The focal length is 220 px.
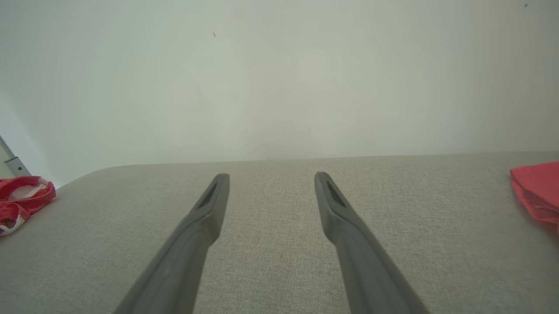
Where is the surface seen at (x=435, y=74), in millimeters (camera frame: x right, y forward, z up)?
(292, 393, 186)

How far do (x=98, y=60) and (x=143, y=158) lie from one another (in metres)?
0.298

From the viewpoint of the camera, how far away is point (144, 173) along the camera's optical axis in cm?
44.4

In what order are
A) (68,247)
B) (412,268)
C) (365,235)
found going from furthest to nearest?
(68,247) > (412,268) > (365,235)

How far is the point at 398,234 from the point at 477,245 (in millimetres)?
61

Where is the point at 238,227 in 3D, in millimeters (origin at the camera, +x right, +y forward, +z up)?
(-46, 238, -61)

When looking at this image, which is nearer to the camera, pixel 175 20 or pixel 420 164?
pixel 420 164

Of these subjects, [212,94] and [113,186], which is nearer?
[113,186]

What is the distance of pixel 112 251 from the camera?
23.8cm

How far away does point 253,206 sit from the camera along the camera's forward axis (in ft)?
0.874

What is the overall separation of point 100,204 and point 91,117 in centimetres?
51.4

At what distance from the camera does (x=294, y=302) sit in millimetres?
159

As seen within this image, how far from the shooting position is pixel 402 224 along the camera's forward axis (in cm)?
20.5

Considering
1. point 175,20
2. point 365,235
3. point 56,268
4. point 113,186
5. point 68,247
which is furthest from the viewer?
point 175,20

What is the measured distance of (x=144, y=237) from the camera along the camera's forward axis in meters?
0.248

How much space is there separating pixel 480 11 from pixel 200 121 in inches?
24.12

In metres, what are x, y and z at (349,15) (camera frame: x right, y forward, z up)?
(0.128, 0.389, 0.291)

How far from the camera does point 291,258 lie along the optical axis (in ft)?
0.629

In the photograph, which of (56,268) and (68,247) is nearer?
(56,268)

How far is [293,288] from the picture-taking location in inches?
6.62

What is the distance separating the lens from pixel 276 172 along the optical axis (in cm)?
34.5

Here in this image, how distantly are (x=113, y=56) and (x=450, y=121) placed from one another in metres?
0.826

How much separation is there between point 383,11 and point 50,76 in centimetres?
95.5
